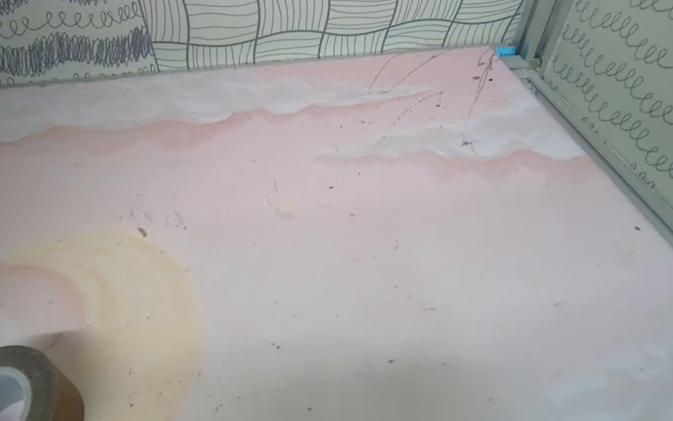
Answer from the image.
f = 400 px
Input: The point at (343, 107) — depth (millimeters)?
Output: 340 mm
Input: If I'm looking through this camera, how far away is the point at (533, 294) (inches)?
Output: 8.8 in
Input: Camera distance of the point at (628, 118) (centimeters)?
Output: 37.1 cm
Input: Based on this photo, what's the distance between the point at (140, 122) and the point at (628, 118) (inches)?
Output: 16.2 in
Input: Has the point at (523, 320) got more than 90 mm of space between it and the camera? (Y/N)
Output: Y
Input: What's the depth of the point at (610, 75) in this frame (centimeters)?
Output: 38.7 cm
